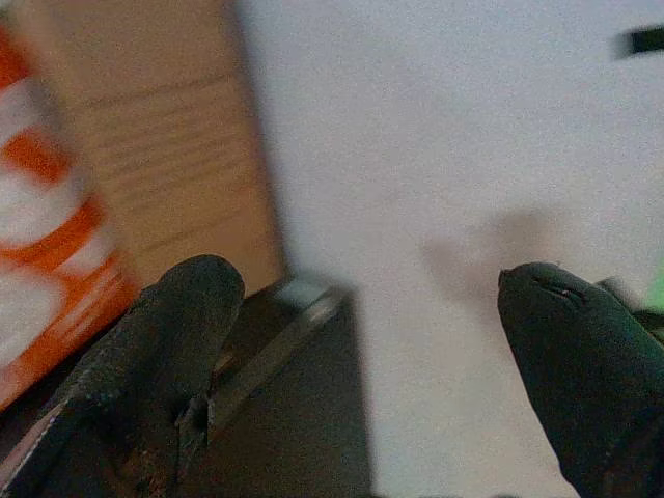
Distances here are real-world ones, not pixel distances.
pixel x=588, y=127 ↔ pixel x=87, y=330 distance	544mm
pixel x=253, y=348/pixel x=26, y=233 closer to camera	pixel x=26, y=233
pixel x=12, y=149 distance from lens	394mm
